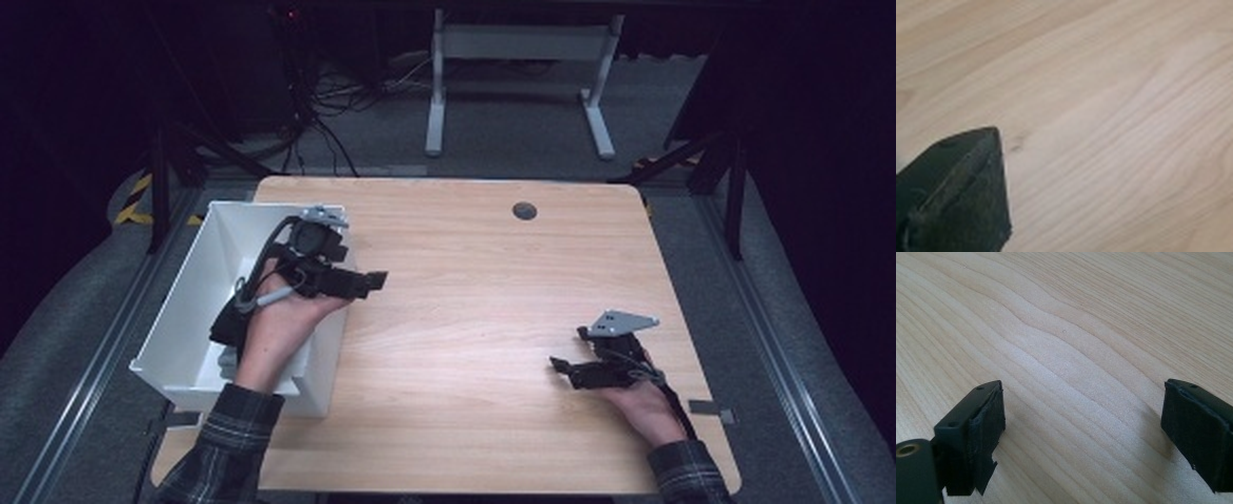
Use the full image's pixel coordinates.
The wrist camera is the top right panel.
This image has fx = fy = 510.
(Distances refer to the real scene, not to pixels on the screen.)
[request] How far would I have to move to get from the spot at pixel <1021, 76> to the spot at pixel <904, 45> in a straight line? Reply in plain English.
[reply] Straight line: 72 millimeters.
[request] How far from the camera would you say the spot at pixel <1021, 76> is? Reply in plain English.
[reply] 314 millimeters from the camera.
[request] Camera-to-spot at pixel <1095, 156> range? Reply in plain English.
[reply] Depth: 286 millimeters.
